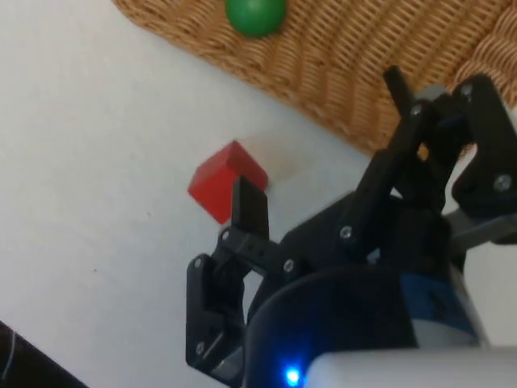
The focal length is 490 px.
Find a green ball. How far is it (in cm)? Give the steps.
Location: (255, 18)
Opposite edges: (229, 18), (283, 18)
Apparent size = 283 - 229 = 54 px
Physical size ≈ 4.0 cm
Distance from the camera = focal length * physical size / apparent size = 490 * 4.0 / 54 = 36.3 cm
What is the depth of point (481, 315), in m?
0.54
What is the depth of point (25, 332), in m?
0.65
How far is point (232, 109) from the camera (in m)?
0.44
